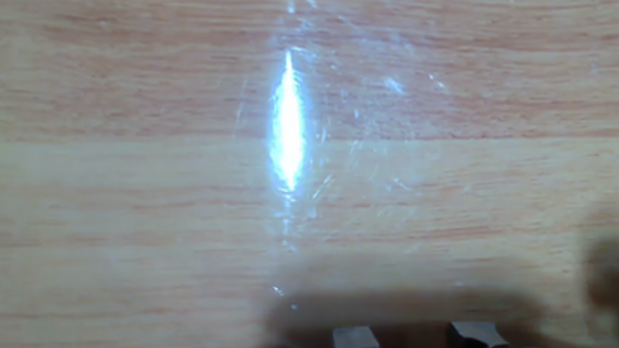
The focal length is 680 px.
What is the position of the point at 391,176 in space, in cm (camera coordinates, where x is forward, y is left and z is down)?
(24.4, -3.0, 0.1)

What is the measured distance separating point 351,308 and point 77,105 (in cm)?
12.3

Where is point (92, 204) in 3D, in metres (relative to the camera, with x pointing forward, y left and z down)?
(0.242, 0.078, 0.011)

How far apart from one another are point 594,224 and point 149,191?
15.9cm

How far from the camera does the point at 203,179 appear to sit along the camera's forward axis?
9.57 inches

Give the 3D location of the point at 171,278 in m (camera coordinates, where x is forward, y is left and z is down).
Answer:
(0.241, 0.049, 0.037)

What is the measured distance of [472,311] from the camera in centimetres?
24.1

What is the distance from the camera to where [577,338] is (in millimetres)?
241

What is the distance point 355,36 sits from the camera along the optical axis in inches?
9.70

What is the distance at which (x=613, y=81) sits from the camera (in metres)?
0.246

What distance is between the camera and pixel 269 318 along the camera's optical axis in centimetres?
24.0

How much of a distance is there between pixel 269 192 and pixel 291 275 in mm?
31

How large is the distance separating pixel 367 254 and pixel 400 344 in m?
0.034

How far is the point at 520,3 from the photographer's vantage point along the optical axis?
0.812 feet

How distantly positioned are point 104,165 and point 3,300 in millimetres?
60

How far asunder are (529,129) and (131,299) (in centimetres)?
15.5

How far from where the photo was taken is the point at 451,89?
246mm

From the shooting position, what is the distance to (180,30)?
0.246 meters
